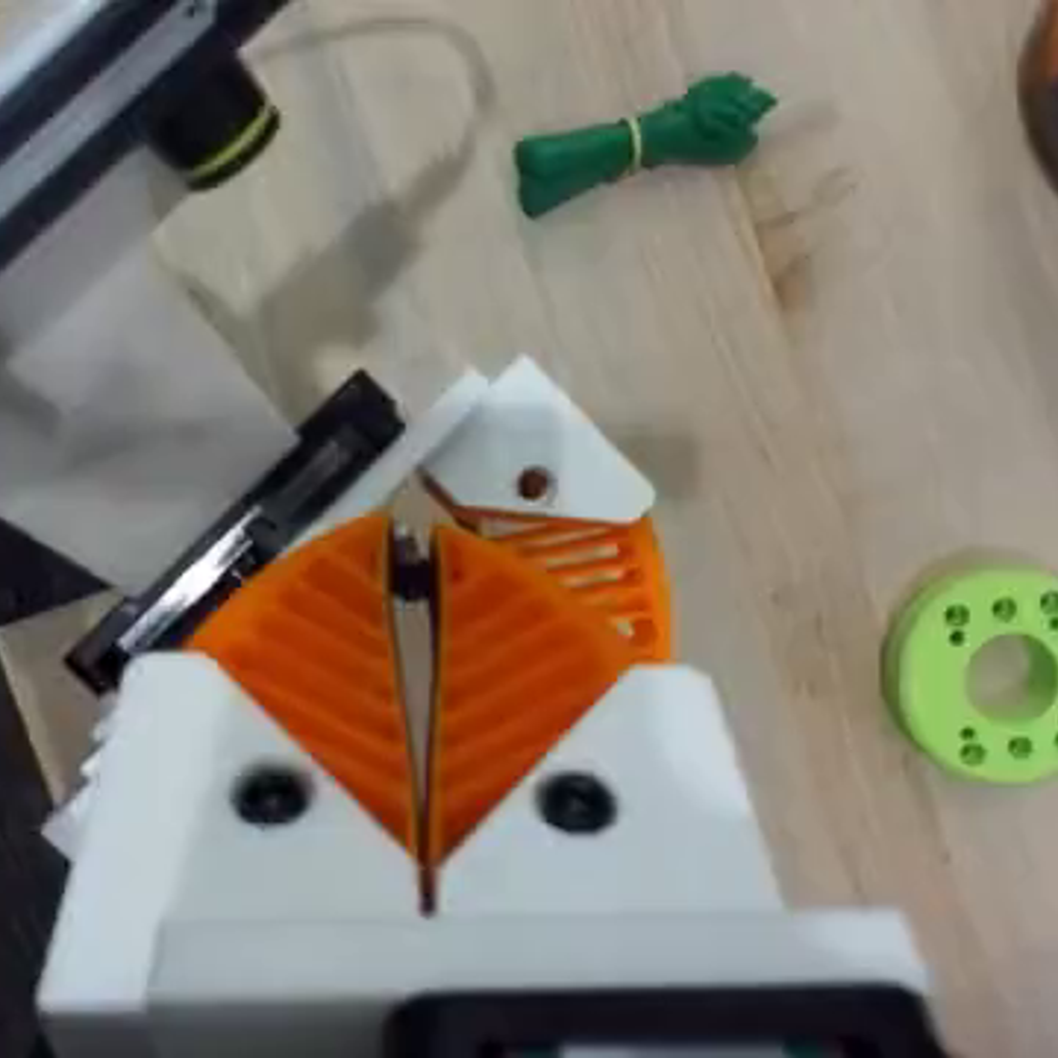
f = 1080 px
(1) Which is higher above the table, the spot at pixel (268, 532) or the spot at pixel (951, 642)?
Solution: the spot at pixel (268, 532)
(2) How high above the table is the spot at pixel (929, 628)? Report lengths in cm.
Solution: 1.9 centimetres
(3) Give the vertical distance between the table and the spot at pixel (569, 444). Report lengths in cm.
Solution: 17.1 centimetres
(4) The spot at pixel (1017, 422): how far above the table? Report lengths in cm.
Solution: 0.0 centimetres
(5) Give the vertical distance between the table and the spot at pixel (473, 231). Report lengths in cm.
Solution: 0.0 centimetres
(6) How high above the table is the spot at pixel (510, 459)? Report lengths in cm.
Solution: 17.4 centimetres
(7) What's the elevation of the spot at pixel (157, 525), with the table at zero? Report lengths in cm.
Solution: 19.6 centimetres
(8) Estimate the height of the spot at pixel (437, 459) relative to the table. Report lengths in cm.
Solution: 17.7 centimetres
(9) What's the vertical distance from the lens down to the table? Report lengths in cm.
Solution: 45.0 centimetres
